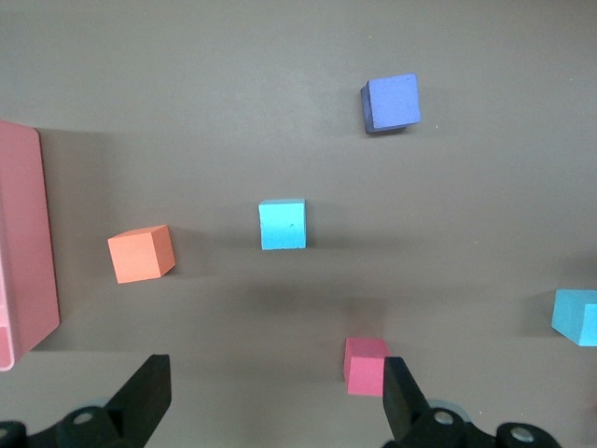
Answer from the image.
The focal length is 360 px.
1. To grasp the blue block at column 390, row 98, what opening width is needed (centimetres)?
around 7.0 cm
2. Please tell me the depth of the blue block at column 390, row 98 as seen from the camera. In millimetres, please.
around 440 mm
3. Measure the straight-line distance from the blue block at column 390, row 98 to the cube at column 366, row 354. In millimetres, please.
around 347 mm
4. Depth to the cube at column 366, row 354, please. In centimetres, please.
around 51.5 cm
